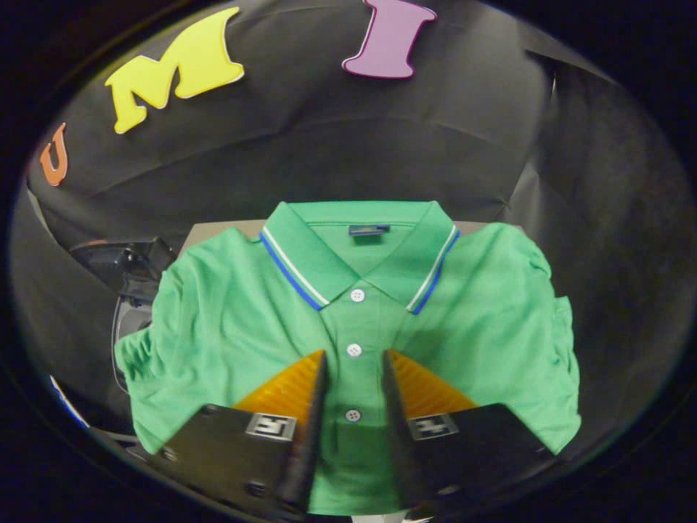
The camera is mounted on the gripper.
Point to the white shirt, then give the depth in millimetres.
No white shirt in view, so I can't say.

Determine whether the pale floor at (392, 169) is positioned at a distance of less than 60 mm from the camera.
This photo doesn't show any pale floor.

Given the surface at (200, 206) and the surface at (455, 364), return the one closer to the camera.
The surface at (455, 364)

